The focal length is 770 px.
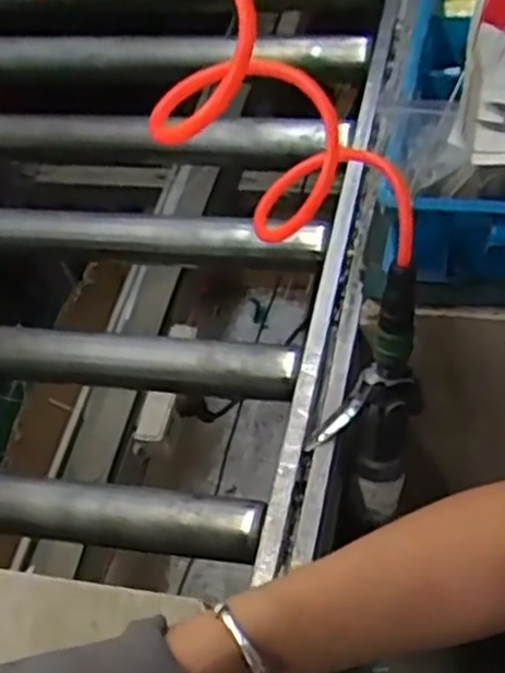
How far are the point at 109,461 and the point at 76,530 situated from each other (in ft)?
1.03

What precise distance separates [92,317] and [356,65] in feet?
1.76

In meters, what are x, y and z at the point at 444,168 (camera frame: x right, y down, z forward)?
(0.151, -0.128, 0.616)

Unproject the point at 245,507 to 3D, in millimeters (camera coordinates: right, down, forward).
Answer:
(-5, 131, 575)

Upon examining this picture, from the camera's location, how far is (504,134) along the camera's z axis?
1.971 feet

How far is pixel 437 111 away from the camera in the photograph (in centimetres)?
61.7

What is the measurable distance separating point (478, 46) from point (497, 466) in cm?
37.1

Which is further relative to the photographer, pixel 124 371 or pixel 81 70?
pixel 81 70

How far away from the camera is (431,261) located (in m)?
0.61

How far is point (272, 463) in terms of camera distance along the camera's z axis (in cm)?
107.1

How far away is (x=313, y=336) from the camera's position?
64.3 cm

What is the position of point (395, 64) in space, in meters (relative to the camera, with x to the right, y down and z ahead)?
(0.162, -0.297, 0.900)

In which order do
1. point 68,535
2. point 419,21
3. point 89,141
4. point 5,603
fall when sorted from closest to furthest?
point 5,603 < point 68,535 < point 419,21 < point 89,141

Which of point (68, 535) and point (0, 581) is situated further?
point (68, 535)

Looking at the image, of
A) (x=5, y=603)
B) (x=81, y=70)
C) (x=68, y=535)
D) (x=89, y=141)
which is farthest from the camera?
(x=81, y=70)

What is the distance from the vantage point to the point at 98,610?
0.52 metres

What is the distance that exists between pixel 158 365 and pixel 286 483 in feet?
0.59

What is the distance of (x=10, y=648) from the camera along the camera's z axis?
20.59 inches

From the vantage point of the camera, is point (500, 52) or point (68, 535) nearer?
point (68, 535)

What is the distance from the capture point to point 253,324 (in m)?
1.23

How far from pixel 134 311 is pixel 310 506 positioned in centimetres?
49.4

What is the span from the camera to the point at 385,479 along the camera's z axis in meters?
0.60

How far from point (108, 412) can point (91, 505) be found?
1.097 feet
